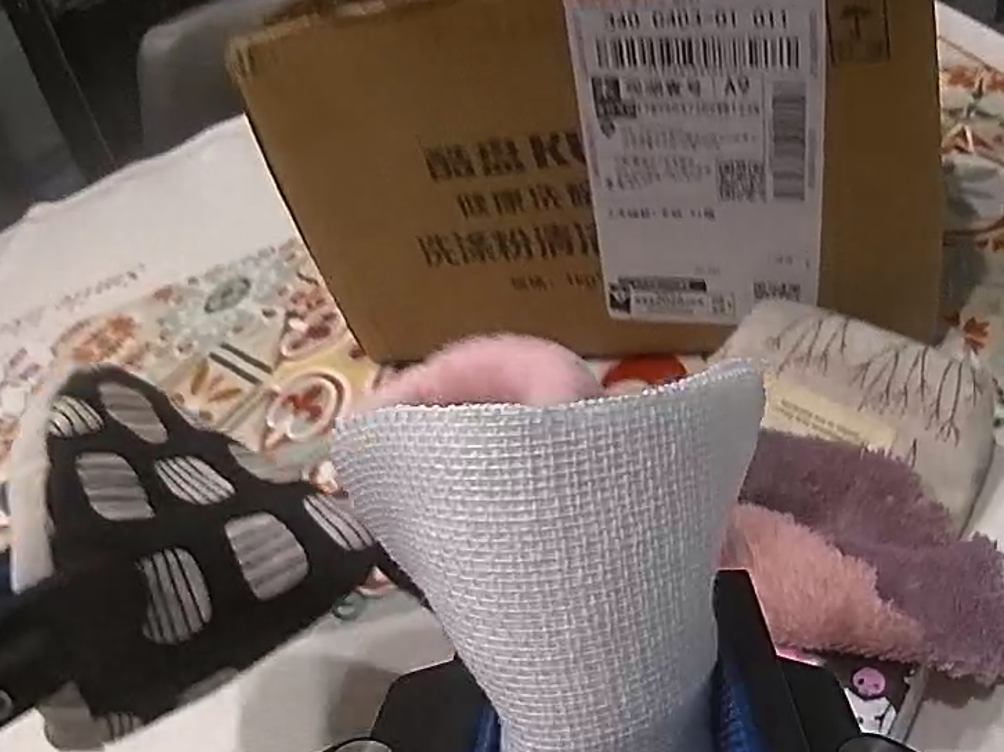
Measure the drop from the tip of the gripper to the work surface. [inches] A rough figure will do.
I'd estimate 4 inches.
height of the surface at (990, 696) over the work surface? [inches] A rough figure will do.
Its height is 0 inches.
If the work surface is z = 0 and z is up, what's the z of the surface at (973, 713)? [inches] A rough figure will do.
It's 0 inches up.
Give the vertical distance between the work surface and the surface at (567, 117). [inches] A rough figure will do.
It's 4 inches up.
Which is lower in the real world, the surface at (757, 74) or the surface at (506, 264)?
The surface at (506, 264) is lower.
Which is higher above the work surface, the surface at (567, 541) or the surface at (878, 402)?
The surface at (567, 541) is higher.
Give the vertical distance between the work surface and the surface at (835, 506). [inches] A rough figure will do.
Its height is 1 inch.
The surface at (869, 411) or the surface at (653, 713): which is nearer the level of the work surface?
It's the surface at (869, 411).
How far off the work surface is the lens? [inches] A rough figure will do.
It's 8 inches up.
